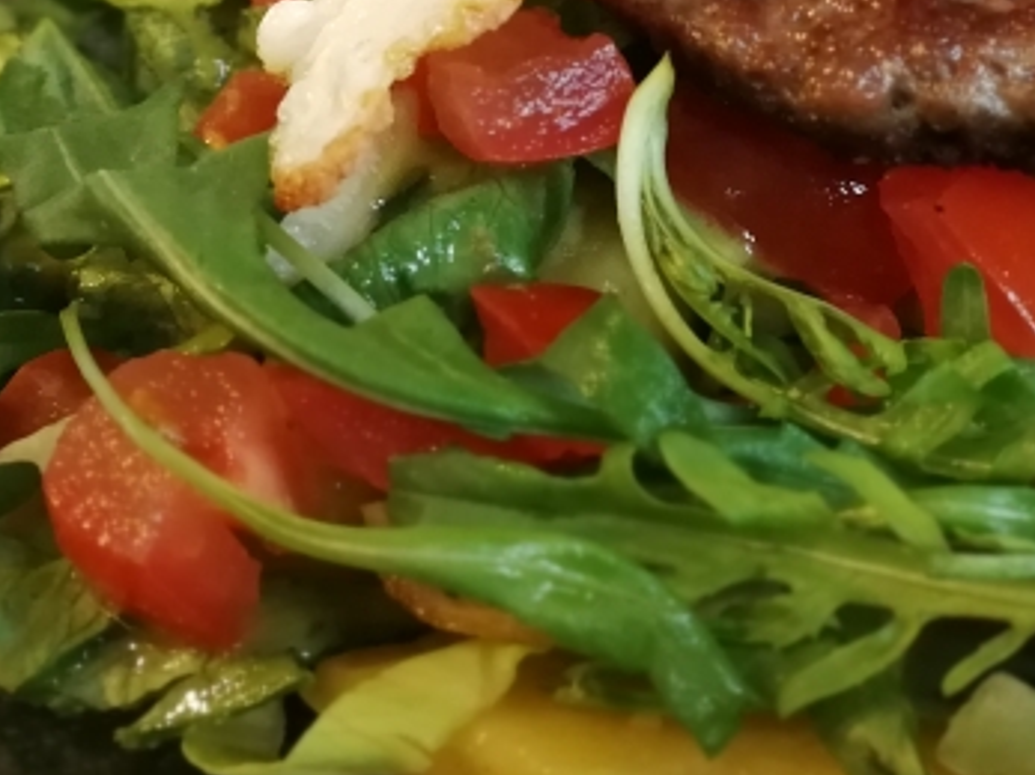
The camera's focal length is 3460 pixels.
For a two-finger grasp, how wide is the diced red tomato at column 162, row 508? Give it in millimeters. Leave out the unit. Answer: 17
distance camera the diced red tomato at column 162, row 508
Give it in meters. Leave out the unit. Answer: 0.243
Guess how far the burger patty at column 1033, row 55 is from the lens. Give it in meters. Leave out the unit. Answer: 0.264
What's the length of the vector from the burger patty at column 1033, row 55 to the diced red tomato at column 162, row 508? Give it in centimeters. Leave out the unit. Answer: 7.3
